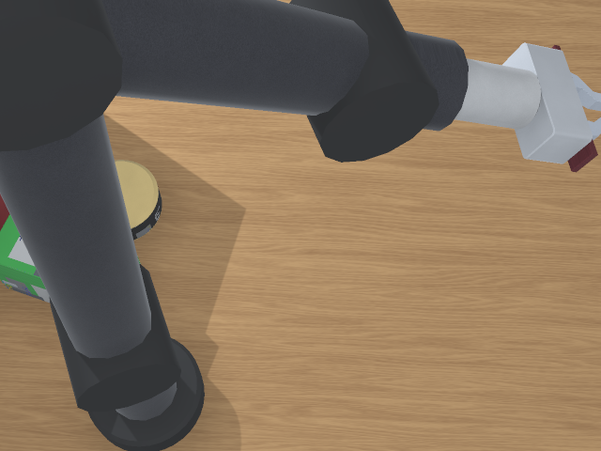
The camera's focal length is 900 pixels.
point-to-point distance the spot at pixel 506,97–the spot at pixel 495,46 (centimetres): 46
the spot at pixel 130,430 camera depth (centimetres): 82
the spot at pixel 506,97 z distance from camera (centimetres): 63
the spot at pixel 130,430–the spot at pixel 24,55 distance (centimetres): 55
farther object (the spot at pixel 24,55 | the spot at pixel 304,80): spot at pixel 304,80
